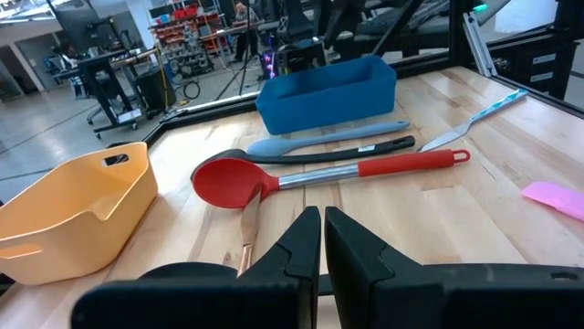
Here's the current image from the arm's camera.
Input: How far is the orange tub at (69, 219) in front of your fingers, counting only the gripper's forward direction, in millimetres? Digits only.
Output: 159
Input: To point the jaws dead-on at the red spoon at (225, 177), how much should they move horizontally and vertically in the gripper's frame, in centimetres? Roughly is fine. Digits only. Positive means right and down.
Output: -10, 9
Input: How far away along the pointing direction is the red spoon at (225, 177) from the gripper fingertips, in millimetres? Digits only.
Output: 257
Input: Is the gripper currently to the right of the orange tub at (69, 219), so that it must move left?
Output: yes
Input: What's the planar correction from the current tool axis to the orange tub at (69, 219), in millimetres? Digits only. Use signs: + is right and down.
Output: -235, 93
